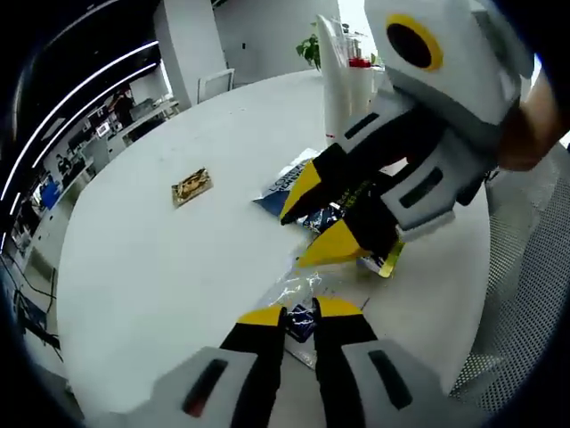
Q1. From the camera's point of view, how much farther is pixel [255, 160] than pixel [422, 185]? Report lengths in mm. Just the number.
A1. 192

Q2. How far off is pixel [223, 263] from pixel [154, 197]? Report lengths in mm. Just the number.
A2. 199

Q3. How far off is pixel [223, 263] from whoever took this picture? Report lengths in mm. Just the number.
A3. 156

